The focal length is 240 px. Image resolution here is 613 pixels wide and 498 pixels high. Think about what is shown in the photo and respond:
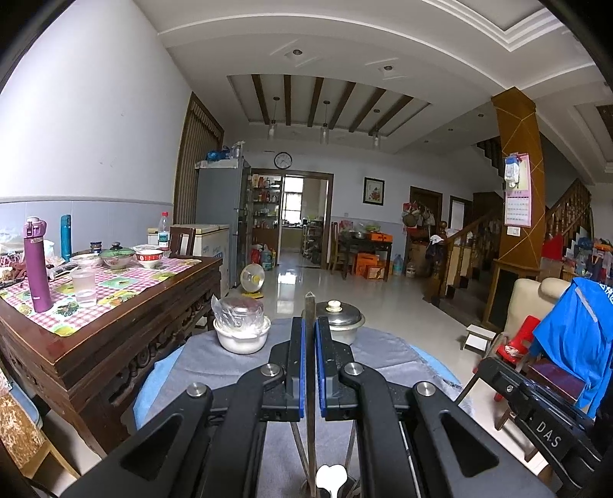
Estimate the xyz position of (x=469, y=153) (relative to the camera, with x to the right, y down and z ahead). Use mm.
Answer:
(3686, -2454, 3913)

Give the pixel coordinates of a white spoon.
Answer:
[331,477]

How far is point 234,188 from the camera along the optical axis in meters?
2.890

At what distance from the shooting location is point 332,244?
4906 mm

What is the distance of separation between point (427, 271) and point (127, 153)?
17.077ft

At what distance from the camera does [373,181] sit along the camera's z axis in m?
4.727

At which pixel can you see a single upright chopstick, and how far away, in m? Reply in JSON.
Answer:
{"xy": [309, 325], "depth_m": 0.116}

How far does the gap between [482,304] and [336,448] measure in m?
2.779

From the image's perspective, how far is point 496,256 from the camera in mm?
2765

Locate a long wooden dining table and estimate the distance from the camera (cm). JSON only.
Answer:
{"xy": [115, 325], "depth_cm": 35.0}

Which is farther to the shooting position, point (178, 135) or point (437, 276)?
point (437, 276)

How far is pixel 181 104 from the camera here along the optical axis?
1.921 m

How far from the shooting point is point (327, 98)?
106.64 inches

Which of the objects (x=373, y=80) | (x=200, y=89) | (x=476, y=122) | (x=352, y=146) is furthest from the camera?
(x=352, y=146)

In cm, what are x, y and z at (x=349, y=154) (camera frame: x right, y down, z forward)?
(93.1, -230.2, 458.8)

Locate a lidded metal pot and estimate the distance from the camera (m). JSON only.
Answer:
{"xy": [343, 320], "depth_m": 0.734}

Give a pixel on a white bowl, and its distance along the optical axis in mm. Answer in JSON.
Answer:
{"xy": [241, 337], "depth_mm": 627}

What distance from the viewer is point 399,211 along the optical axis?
4862 mm

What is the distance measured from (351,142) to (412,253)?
2697 millimetres

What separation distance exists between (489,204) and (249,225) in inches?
213.27

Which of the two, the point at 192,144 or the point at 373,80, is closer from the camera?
the point at 373,80

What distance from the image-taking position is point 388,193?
4.785 metres
